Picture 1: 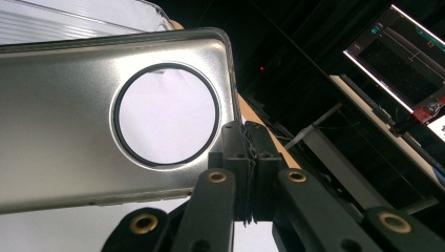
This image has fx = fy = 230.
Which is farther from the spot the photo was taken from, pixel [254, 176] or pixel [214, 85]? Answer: pixel [214, 85]
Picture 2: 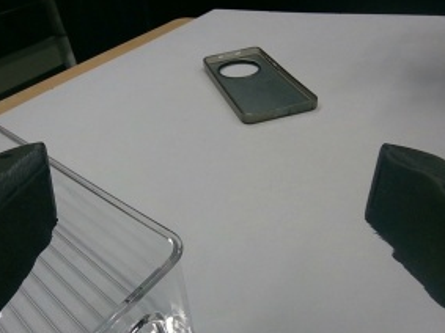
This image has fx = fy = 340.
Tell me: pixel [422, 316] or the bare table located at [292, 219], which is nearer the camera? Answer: pixel [422, 316]
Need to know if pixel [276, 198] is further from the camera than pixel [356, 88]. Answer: no
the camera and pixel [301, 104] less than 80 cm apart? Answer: yes
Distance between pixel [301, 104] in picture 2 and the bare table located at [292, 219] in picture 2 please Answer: 14.7 cm
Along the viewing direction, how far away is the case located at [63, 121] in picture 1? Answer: 9.6 cm
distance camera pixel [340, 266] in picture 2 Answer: 20.8 cm
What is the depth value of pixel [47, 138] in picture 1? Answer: 9.7 cm
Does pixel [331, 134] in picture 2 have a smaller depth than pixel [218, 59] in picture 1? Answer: no
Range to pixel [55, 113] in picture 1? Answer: 9.5 cm
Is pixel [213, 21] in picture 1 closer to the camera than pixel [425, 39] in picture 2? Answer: no
